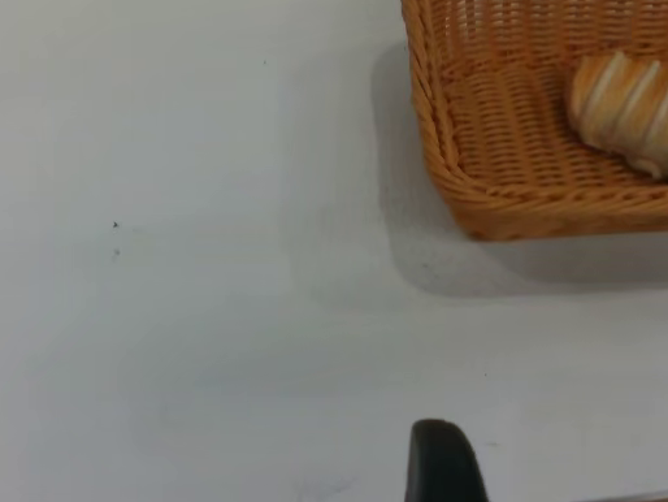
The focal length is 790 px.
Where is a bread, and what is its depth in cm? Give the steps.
Position in the image: (636, 107)
Edges: (626, 160), (646, 59)
Size in the image = √((646 − 626)² + (160 − 59)²) = 103 px
Actual size ≈ 6.0 cm
Depth = focal length × actual size ÷ size in the image = 790 × 6.0 ÷ 103 = 46.0 cm
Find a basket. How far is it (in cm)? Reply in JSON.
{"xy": [511, 197], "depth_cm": 40.4}
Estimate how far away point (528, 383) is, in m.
0.459
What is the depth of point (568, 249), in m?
0.498
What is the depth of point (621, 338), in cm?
47.0
